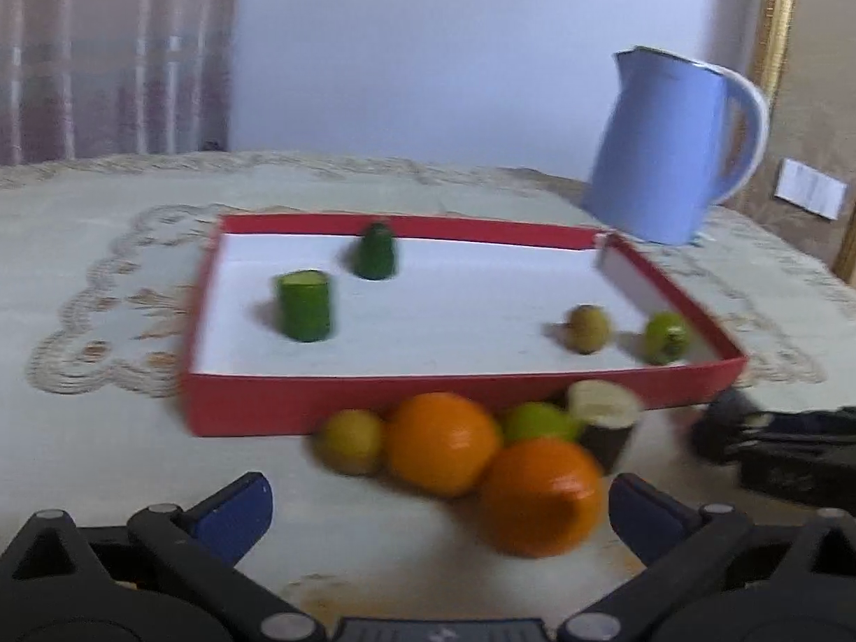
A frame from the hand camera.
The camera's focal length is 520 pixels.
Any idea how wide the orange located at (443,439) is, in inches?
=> 1.6 inches.
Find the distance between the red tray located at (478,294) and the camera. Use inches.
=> 14.1 inches.
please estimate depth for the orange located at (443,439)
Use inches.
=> 7.3 inches.
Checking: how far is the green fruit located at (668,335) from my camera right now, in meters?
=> 0.306 meters.
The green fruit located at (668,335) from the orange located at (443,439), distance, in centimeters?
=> 19.0 centimeters.
